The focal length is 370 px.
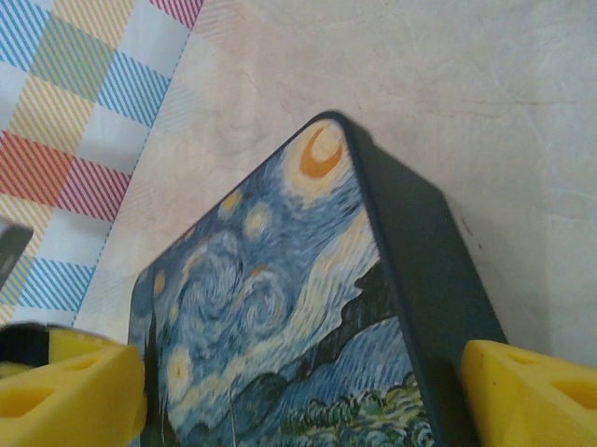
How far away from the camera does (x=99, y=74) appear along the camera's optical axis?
55.1 cm

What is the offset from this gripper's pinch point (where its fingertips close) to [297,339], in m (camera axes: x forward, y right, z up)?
(0.020, -0.001, 0.000)

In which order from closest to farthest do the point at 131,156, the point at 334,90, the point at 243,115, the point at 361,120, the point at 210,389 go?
the point at 210,389 → the point at 361,120 → the point at 334,90 → the point at 243,115 → the point at 131,156

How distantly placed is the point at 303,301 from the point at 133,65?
0.593 meters

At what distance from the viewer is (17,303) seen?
0.586 metres

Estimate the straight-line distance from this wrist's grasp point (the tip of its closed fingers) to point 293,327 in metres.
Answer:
0.022

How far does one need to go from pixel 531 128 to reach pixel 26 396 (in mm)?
187

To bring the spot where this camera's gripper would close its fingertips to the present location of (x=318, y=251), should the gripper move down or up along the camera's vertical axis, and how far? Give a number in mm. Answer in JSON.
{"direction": "up", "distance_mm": 27}

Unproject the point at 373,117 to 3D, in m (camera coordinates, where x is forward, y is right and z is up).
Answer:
(0.219, 0.048, 0.064)

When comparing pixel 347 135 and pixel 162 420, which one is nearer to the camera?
pixel 347 135

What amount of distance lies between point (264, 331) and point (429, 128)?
13.3 centimetres

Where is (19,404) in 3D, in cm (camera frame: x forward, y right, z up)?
(7.2, -5.5, -3.6)

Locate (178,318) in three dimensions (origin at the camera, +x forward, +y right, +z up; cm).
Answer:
(17.1, -5.4, -4.4)

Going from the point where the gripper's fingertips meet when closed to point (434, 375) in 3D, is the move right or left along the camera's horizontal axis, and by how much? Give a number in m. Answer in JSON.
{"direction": "right", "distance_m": 0.031}

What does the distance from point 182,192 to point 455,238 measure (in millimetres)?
316

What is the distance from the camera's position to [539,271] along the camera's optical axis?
0.135 meters

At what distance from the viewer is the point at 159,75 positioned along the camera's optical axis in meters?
0.599

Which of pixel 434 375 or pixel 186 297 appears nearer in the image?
pixel 434 375

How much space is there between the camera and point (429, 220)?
13.8cm

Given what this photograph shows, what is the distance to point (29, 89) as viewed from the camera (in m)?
0.510

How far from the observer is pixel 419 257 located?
11.1cm

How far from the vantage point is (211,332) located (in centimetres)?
14.8

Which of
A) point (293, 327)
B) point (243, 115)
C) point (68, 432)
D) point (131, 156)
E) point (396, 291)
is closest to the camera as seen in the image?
point (68, 432)

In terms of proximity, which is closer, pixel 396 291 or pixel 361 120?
pixel 396 291

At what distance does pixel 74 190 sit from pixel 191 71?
27.6 centimetres

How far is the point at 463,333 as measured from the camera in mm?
109

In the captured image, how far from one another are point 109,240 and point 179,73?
0.901ft
